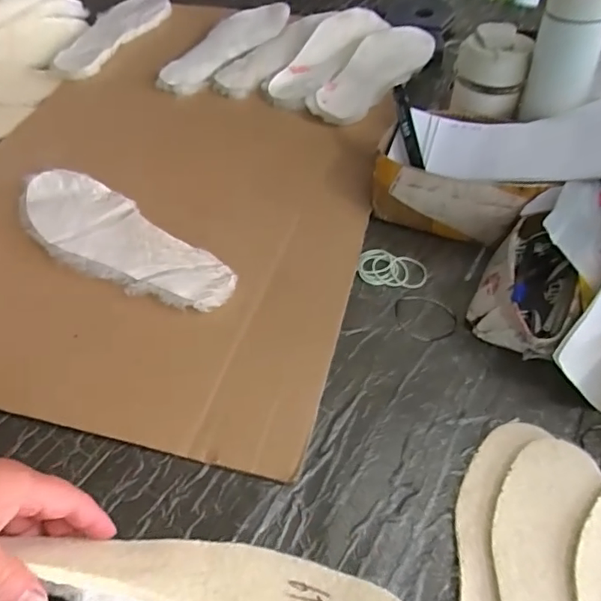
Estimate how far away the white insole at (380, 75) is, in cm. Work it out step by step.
Endpoints: (322, 118), (422, 29)
Actual span ≈ 20.1 cm
Span in pixels = √((422 - 322)² + (118 - 29)²) = 134 px
Focal length ≈ 530 px
Depth = focal length × actual span / span in pixels = 530 × 20.1 / 134 = 79.5 cm
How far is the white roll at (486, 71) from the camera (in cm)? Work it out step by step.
Endpoints: (502, 22), (478, 117)
Actual span ≈ 11.7 cm
Span in pixels = √((502 - 478)² + (117 - 22)²) = 98 px
Depth = focal length × actual span / span in pixels = 530 × 11.7 / 98 = 63.3 cm
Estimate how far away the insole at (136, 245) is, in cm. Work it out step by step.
Endpoints: (24, 186), (227, 300)
Actual span ≈ 25.1 cm
Span in pixels = √((227 - 24)² + (300 - 186)²) = 233 px
Depth = focal length × actual span / span in pixels = 530 × 25.1 / 233 = 57.1 cm
